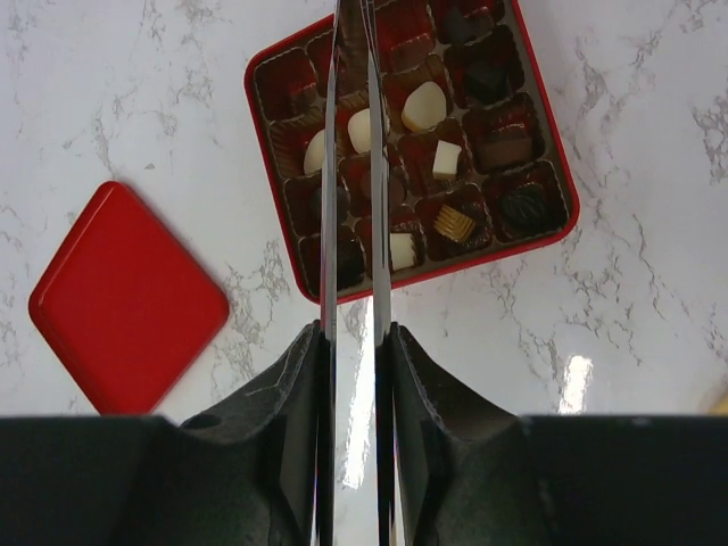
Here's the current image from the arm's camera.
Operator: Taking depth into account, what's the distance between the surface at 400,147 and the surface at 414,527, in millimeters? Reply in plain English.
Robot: Going straight from the surface at 400,147 to the surface at 414,527 covers 243 millimetres.
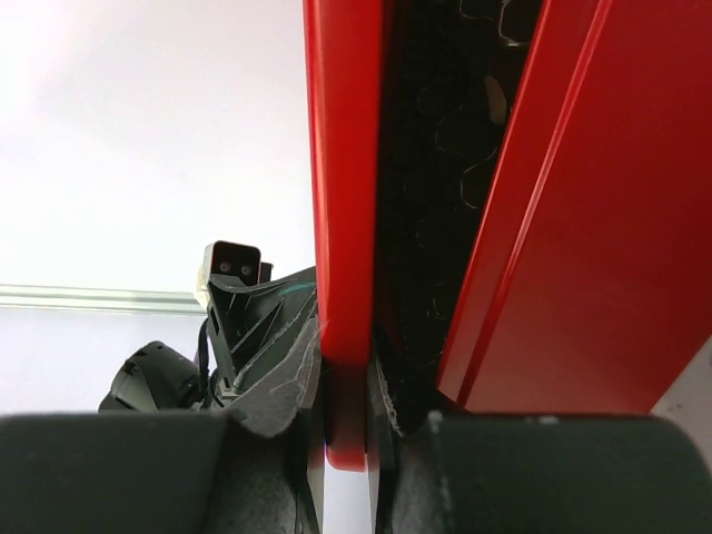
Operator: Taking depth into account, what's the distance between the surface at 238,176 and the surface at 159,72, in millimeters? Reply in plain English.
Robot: Going straight from the surface at 238,176 to the surface at 159,72 covers 131 millimetres.
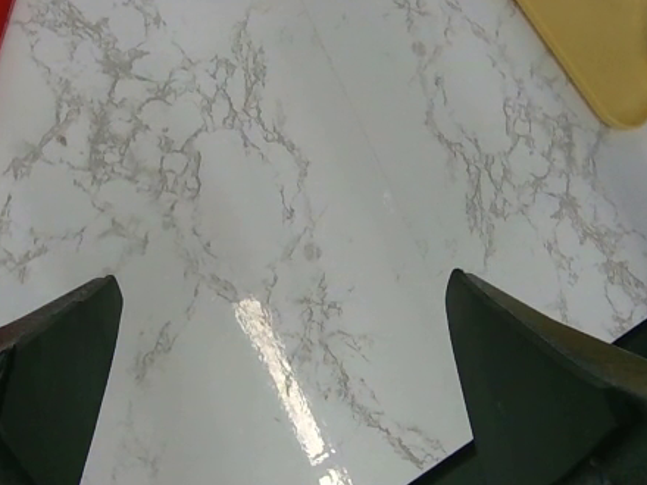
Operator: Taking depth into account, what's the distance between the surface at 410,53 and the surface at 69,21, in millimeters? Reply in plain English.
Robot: Going straight from the surface at 410,53 to the surface at 69,21 covers 256 millimetres.
